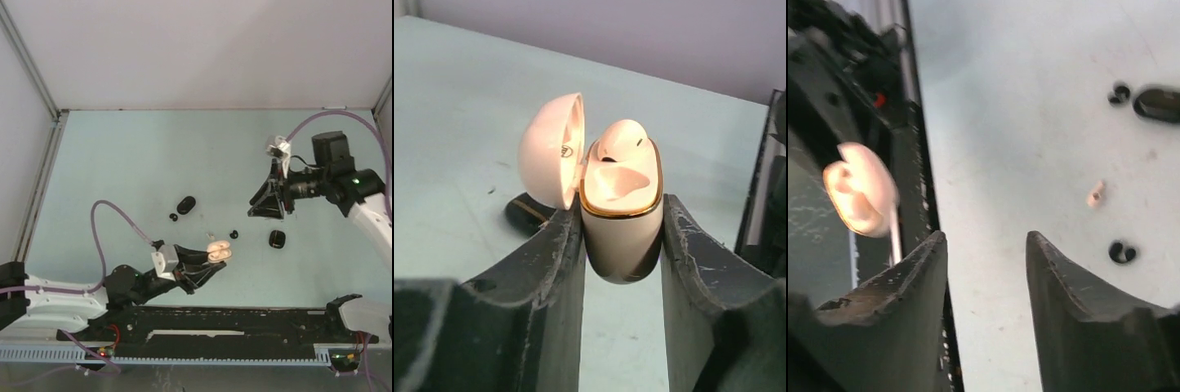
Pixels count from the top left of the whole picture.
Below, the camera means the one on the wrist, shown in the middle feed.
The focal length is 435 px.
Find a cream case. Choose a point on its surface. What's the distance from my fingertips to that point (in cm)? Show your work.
Where the fingertips would meet: pixel (627, 202), depth ~ 14.9 cm
Cream case: pixel (618, 250), depth ~ 11.3 cm
Ahead = object depth - fingertip depth = 11.3 - 14.9 = -3.6 cm
Right of the fingertips ~ -0.2 cm
Down from the fingertips ~ 0.8 cm
Total distance = sqrt(ahead**2 + right**2 + down**2) = sqrt((-3.6)**2 + (-0.2)**2 + 0.8**2) = 3.7 cm
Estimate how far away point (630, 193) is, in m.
0.114
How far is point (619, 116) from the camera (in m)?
0.608
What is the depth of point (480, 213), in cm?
42.3
